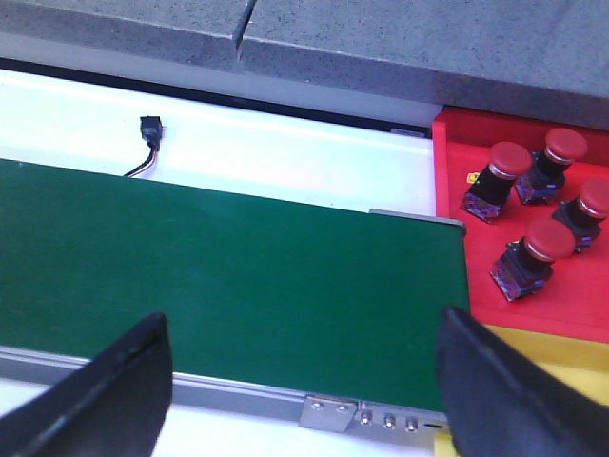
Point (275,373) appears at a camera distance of 297 millimeters.
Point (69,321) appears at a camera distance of 306 millimeters.
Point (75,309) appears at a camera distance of 310 millimeters.
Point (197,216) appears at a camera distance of 362 millimeters.
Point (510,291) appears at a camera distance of 409 millimeters.
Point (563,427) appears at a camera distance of 66 millimeters.
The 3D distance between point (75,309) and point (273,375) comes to 137 millimeters.
